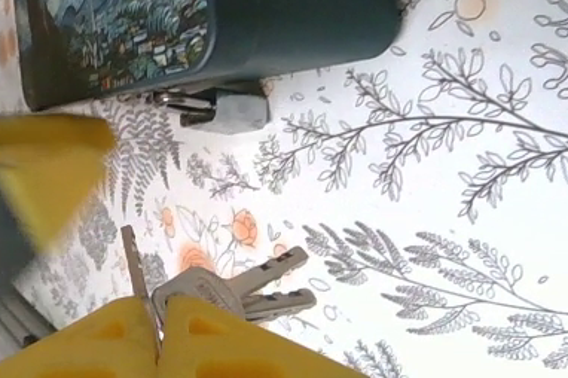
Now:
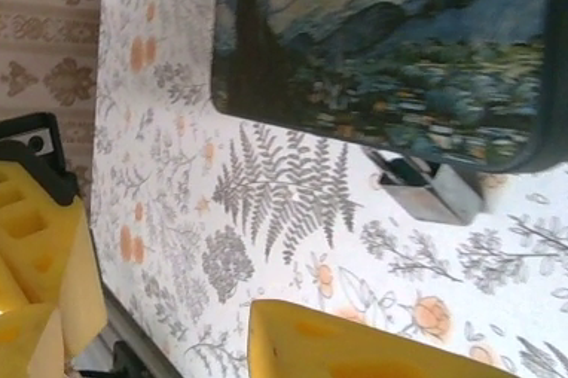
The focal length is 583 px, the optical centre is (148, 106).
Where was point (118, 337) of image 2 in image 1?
[26, 331]
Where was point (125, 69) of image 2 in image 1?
out of view
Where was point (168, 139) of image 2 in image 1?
hidden
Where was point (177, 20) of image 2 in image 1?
hidden
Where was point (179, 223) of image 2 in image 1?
hidden
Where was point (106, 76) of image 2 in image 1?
out of view
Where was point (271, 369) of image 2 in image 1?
on the gripper
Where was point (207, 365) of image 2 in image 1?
hidden
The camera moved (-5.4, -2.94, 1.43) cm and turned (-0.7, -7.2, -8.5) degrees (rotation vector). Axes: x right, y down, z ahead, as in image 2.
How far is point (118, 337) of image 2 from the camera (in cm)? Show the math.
In image 1: (26, 331)
Lens distortion: small
Corrected for the turn = (26, 331) rotated by (0.7, 7.2, 8.5) degrees = (71, 304)
Shift in x = 71 − 118 = -47 px
Pixels from centre = 71 − 148 = -77 px
Depth = (focal length × move right − pixels from centre × move ahead) ÷ shift = (583 × (-5.4) − (-77) × 1.43) ÷ (-47) = (-3148.2 − (-110.11)) ÷ (-47) = -3038.09 ÷ (-47) = 64.6 cm
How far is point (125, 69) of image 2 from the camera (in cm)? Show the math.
In image 1: out of view, so can't triangulate
Depth by eye ≈ 65.3 cm
